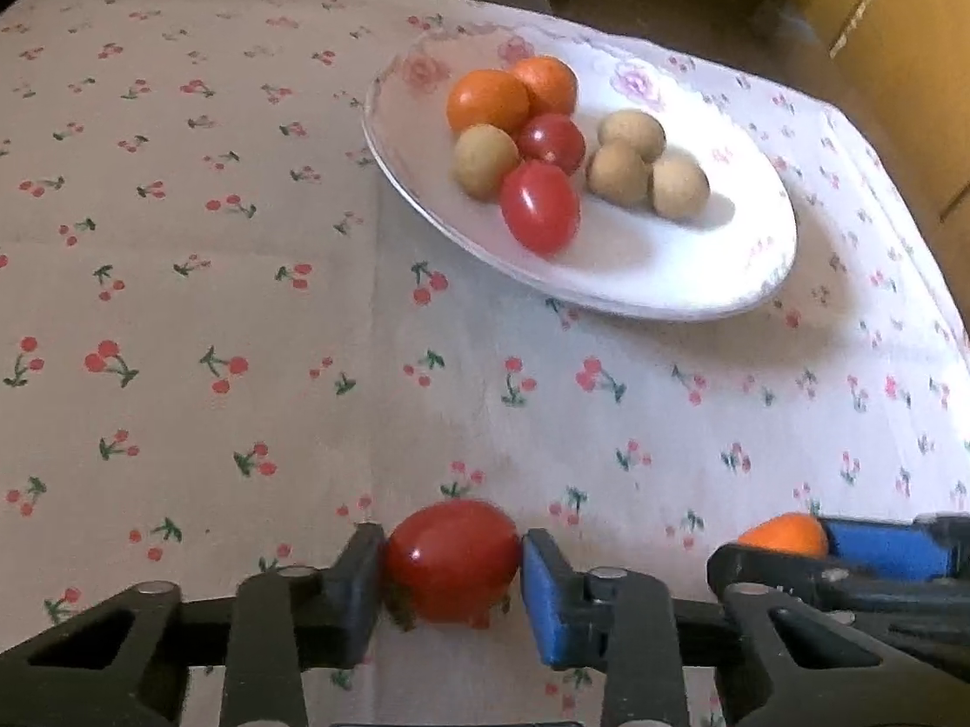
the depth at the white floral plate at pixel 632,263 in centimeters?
Approximately 25 centimeters.
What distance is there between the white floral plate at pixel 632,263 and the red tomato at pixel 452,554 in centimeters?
Approximately 15 centimeters.
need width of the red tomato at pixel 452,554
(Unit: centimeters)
Approximately 3 centimeters.
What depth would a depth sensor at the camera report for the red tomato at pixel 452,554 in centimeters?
Approximately 14 centimeters.
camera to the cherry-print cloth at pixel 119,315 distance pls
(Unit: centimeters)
Approximately 19 centimeters.
